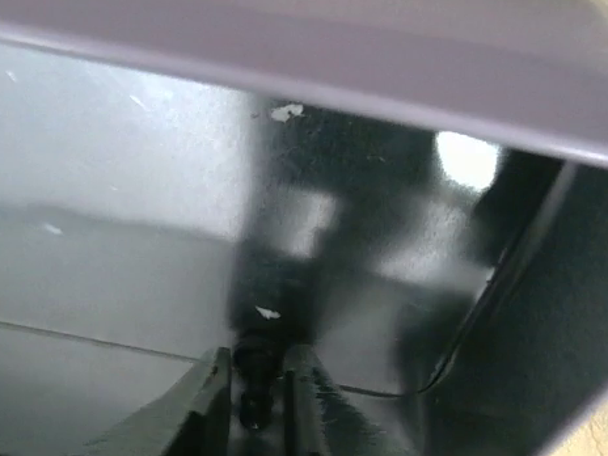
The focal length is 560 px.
Operator: dist the surface at x=163, y=98 to the surface at x=527, y=195?
Robot: 7.2 centimetres.
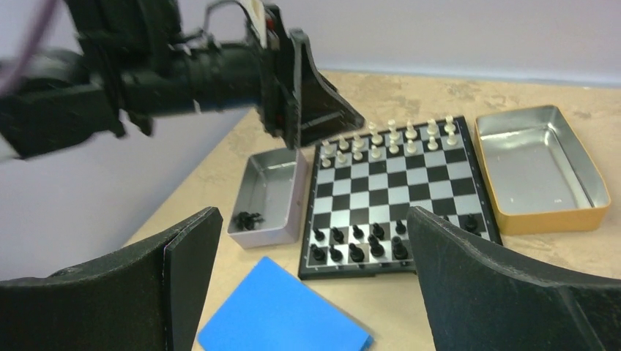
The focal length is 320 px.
Operator: dist the surface at x=96, y=25 to the surface at x=324, y=313?
Robot: 39.0 centimetres.
